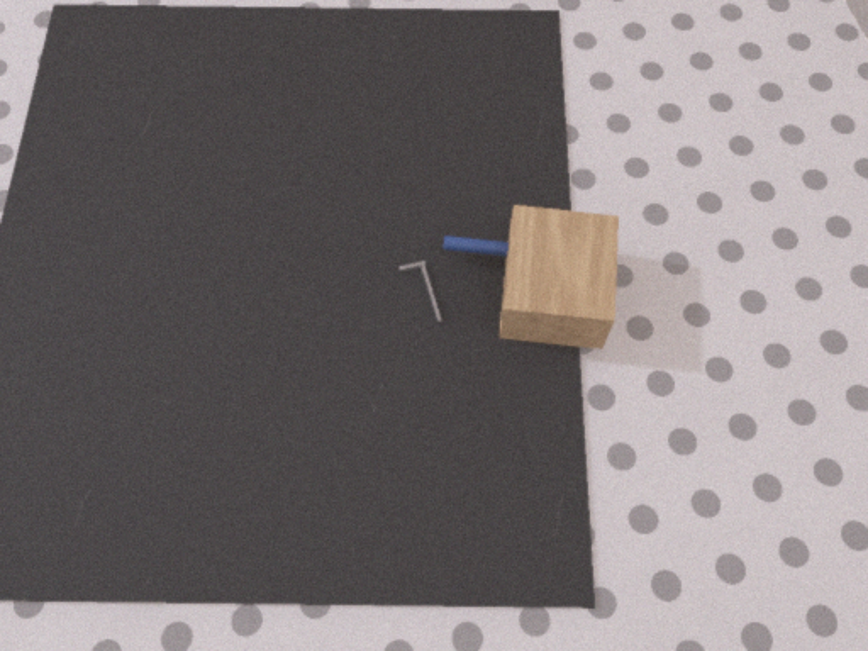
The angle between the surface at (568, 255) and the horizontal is 0°.
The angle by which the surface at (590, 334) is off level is 90°.
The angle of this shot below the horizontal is 65°.
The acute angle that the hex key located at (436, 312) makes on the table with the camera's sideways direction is 75°.
